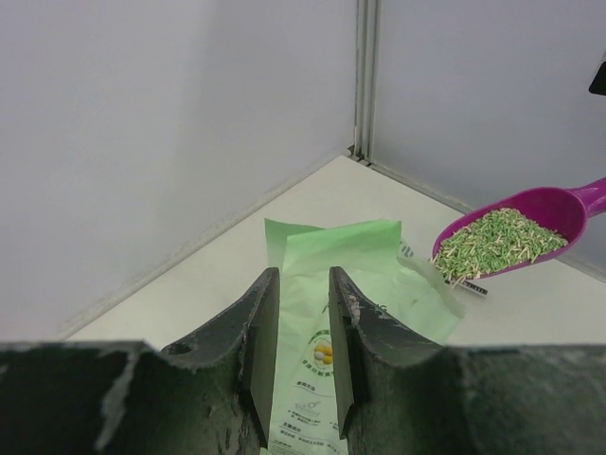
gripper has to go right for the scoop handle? Yep.
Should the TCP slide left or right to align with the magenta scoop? Right.
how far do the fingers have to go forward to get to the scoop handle About 11.8 cm.
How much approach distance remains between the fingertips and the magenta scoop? About 11.5 cm.
